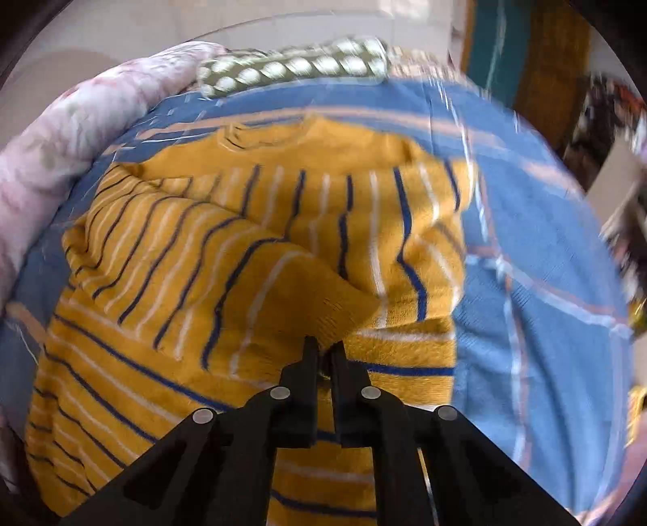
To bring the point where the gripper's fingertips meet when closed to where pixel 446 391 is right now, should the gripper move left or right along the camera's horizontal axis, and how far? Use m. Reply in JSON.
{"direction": "right", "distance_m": 0.070}

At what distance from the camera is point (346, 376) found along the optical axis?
0.090 metres

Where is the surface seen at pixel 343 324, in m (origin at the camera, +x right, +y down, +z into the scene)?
(0.012, 0.024, 0.123)

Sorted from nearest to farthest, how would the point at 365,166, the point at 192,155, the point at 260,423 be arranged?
the point at 260,423 → the point at 365,166 → the point at 192,155

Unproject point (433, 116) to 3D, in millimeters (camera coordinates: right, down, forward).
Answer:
(174, -243, 292)

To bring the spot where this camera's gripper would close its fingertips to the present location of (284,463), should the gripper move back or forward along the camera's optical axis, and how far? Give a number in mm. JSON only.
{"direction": "back", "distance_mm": 23}

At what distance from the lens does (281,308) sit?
132 mm

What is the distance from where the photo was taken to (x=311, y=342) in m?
0.114

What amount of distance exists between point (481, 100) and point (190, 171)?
1.962 feet

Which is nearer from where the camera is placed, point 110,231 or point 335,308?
point 335,308

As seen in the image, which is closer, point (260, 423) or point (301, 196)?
point (260, 423)

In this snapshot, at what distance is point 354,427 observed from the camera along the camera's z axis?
6.7 cm

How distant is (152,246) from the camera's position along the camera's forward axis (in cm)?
17.2

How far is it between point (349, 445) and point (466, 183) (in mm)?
216

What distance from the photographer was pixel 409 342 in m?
0.131

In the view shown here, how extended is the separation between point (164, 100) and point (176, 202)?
0.598 metres

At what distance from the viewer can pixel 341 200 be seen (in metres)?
0.187

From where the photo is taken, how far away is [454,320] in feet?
0.482

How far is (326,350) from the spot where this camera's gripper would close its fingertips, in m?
0.013

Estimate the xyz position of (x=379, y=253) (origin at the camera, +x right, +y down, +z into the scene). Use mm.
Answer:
(36, -14, 149)

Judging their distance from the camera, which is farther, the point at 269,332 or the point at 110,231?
the point at 110,231

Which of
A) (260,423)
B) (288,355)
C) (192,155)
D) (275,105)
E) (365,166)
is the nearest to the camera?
(260,423)

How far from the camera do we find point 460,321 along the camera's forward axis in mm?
146

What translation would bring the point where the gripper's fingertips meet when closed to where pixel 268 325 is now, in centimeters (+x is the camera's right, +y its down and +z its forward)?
(-2.9, -0.9, 0.4)

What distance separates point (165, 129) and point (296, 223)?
0.403 meters

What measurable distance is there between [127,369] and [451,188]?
0.965 ft

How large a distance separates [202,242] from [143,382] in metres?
0.111
